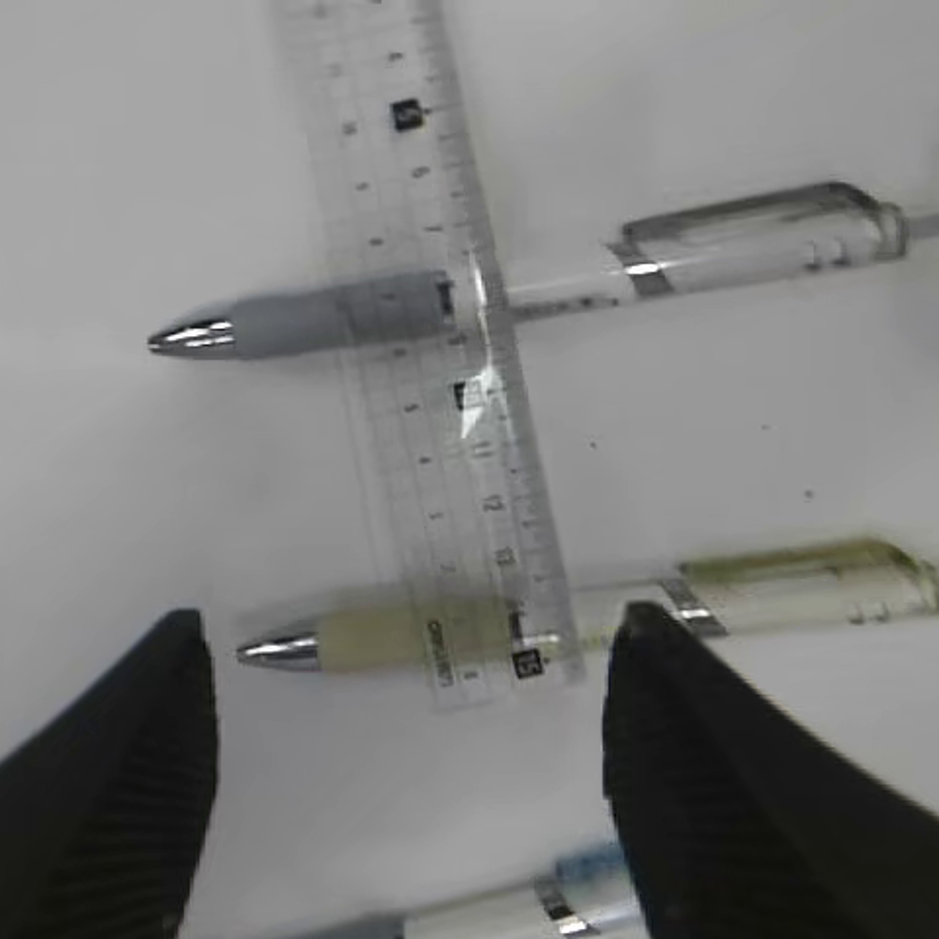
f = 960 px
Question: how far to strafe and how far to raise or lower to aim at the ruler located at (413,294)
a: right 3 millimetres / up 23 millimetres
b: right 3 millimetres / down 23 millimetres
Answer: a

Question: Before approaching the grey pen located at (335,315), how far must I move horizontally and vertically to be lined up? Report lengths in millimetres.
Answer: left 12 millimetres / up 20 millimetres

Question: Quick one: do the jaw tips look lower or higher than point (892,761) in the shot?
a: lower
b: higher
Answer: b

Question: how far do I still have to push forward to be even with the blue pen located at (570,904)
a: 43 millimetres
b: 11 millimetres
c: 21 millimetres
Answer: a

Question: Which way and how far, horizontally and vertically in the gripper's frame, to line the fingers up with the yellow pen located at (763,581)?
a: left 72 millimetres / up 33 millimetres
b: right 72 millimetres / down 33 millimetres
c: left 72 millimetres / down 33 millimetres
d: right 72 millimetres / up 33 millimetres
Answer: b

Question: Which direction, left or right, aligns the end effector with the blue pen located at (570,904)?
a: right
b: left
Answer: a

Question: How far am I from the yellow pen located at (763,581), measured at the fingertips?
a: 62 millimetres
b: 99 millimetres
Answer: b

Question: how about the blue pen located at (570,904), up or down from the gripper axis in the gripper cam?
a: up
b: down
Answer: b

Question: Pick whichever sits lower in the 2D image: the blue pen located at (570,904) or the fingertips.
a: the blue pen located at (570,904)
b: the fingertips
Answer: a

